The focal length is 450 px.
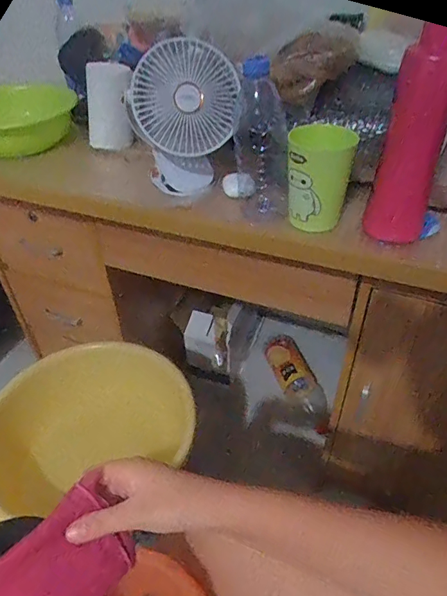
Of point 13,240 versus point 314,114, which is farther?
point 13,240

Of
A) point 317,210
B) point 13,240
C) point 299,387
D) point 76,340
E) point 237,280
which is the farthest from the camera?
point 299,387

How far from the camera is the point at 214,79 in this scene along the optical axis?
592mm

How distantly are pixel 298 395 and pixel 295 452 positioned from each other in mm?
156

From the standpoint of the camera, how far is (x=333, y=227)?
1.918 ft

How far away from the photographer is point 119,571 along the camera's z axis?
36.5 centimetres

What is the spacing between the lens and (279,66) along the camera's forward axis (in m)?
0.63

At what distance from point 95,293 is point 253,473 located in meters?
0.69

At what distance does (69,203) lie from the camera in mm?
720

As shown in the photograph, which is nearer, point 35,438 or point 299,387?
point 35,438

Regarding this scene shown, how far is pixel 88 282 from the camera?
0.92 meters

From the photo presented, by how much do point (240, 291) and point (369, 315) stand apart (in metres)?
0.21

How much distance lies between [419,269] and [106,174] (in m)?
0.53

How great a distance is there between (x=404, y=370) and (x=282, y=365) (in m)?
0.56

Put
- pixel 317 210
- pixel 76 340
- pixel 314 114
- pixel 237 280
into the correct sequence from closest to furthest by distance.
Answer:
pixel 317 210 → pixel 314 114 → pixel 237 280 → pixel 76 340

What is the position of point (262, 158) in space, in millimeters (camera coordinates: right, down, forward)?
(50, -180, 577)

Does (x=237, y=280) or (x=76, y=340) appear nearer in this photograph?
(x=237, y=280)

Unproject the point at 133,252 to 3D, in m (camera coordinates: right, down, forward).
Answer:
(-0.158, -0.080, 0.784)

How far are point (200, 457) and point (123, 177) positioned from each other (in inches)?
33.71

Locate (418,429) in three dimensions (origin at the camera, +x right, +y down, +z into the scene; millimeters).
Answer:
(371, 251, 847)

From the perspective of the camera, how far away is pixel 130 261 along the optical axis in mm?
801

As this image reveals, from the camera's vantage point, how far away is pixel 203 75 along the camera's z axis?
57.7 cm

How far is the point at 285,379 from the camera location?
1.28m
